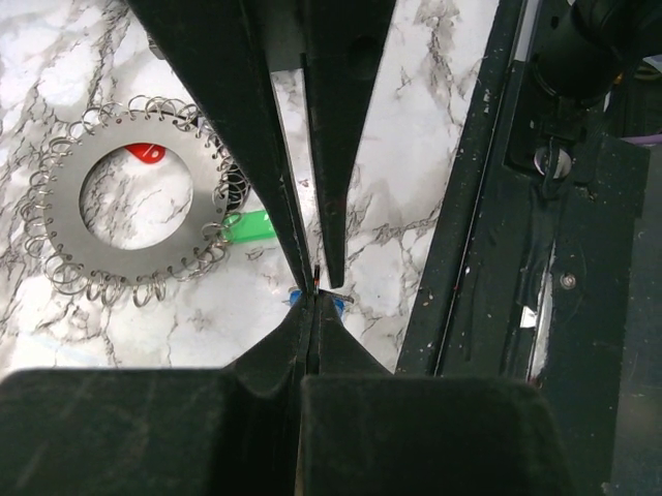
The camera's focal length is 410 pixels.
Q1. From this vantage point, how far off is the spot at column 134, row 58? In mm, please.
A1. 350 millimeters

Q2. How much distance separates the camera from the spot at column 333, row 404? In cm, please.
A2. 3.2 centimeters

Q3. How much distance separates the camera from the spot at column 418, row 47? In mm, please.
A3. 363 millimeters

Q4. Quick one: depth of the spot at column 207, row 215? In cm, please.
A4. 30.2 centimeters

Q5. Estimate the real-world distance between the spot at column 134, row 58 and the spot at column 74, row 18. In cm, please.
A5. 7.3 centimeters

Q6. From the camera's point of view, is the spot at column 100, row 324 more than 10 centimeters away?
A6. yes

